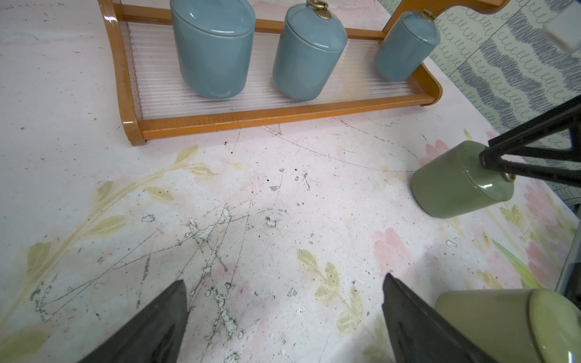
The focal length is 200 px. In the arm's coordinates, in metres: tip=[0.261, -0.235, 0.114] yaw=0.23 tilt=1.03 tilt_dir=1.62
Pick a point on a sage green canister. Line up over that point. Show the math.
Sage green canister: pixel (454, 187)
Spot straight below the gripper: (253, 298)
Offset right in the image ~ 0.220 m
Offset up in the image ~ 0.108 m
Image right, in the arm's axes = (cos(yaw), sin(yaw)) = (cos(0.23), sin(0.23)) = (0.974, 0.228)
Image up, in the arm's axes = (-sin(yaw), cos(yaw)) = (-0.228, 0.974)
Move = offset right * image right + offset up * image up = 0.220 * (0.974, 0.228) + 0.108 * (-0.228, 0.974) = (0.190, 0.155) m
New position = tip + move = (0.261, -0.235) + (0.190, 0.155) = (0.451, -0.080) m
Length of the move = sqrt(0.190**2 + 0.155**2) = 0.245 m
Lined up already (within 0.02 m)? 0.245 >= 0.02, so no
